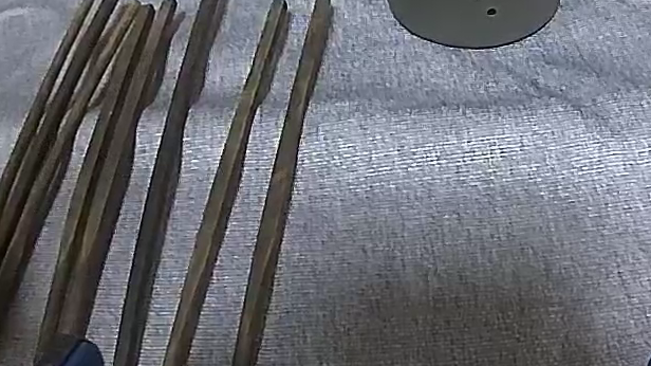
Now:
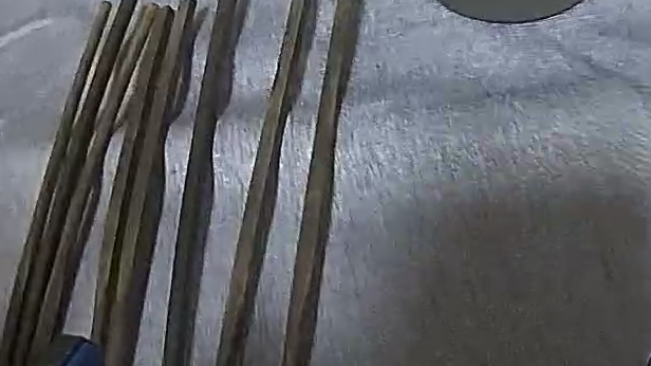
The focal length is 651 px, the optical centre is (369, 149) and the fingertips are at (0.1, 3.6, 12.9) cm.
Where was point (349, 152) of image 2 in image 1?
[313, 144]
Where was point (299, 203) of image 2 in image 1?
[263, 186]
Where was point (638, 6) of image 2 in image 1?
[582, 43]
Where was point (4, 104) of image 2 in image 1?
out of view
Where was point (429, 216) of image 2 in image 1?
[383, 205]
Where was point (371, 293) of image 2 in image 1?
[326, 270]
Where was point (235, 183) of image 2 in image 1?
[202, 165]
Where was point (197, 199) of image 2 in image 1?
[165, 178]
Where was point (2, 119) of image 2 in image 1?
out of view
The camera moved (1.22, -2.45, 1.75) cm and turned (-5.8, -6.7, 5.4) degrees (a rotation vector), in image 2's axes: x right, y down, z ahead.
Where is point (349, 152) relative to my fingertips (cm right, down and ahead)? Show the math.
In image 1: (313, 144)
Lens distortion: small
Without the rotation = (313, 144) rotated by (5.8, 6.7, -5.4) degrees = (386, 80)
Disparity in y = 80 - 152 = -72 px
Pixels from centre = 80 - 149 = -69 px
Depth = (focal length * move down - pixels from centre * move ahead) / disparity = (651 * (-2.45) - (-69) * 1.75) / (-72) = (-1594.95 - (-120.75)) / (-72) = -1474.2 / (-72) = 20.5 cm
Right of the camera = (x - centre x) * depth / focal length = (349 - 369) * 20.5 / 651 = -0.6 cm
Down from the camera = (y - centre y) * depth / focal length = (152 - 149) * 20.5 / 651 = 0.1 cm
From the fingertips = (right, down, depth) - fingertips = (-0.6, 0.1, 20.5) - (0.1, 3.6, 12.9) = (-0.7, -3.5, 7.6) cm
If I closed now, would that point be between the fingertips? no
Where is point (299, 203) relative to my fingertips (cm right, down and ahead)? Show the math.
In image 1: (263, 186)
Lens distortion: small
Without the rotation = (263, 186) rotated by (5.8, 6.7, -5.4) degrees = (341, 126)
Disparity in y = 126 - 203 = -77 px
Pixels from centre = 126 - 149 = -23 px
Depth = (focal length * move down - pixels from centre * move ahead) / disparity = (651 * (-2.45) - (-23) * 1.75) / (-77) = (-1594.95 - (-40.25)) / (-77) = -1554.7 / (-77) = 20.2 cm
Right of the camera = (x - centre x) * depth / focal length = (299 - 369) * 20.2 / 651 = -2.2 cm
Down from the camera = (y - centre y) * depth / focal length = (203 - 149) * 20.2 / 651 = 1.7 cm
From the fingertips = (right, down, depth) - fingertips = (-2.2, 1.7, 20.2) - (0.1, 3.6, 12.9) = (-2.3, -1.9, 7.3) cm
If I closed now, would that point be between the fingertips? no
